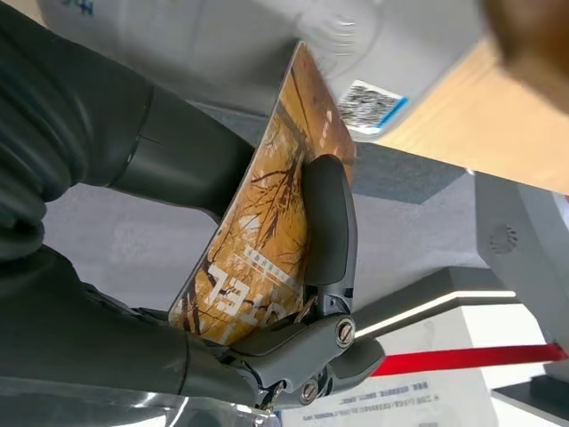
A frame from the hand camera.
The z-distance from the camera to point <444, 183> is 1.7 m.
From the lens, point <443, 195> is about 1.8 m away.
The additional distance from the camera to point <373, 219>, beyond point <504, 269>, is 0.9 m.
From point <443, 195> to point <358, 182> it is 0.5 m.
Point <408, 225> sits 2.0 m from the camera.
From point <504, 269> to point <408, 225> it is 1.0 m.
